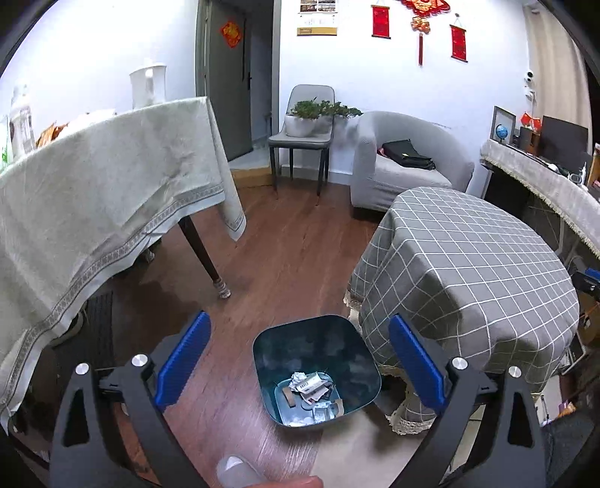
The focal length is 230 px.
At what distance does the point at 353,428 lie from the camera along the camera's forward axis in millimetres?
494

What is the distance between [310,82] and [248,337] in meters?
1.76

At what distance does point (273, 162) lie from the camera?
4.845 ft

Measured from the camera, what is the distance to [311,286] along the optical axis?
3.095 ft

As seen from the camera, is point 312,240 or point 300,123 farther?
point 300,123

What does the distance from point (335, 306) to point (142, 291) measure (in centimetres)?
85.5

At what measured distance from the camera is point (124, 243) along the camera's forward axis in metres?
0.34

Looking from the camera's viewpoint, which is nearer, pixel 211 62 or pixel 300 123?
pixel 300 123

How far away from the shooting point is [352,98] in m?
1.44

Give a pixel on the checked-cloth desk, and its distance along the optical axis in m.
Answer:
[469,270], 0.257 m

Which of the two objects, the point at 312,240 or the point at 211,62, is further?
the point at 211,62

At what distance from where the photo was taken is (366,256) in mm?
484

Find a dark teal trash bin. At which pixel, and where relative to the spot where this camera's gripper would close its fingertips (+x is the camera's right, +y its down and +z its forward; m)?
(319, 366), offset (0.063, 0.318, 0.496)

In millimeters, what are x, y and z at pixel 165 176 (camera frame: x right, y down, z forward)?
(-289, -157, 425)

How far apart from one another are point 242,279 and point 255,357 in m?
0.58

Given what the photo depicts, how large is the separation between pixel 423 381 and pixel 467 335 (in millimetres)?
208

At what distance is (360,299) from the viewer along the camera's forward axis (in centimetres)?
50.7

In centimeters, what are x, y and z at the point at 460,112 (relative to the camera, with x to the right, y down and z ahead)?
(124.4, -104.2, 120.2)

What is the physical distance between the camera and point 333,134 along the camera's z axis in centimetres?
154.0
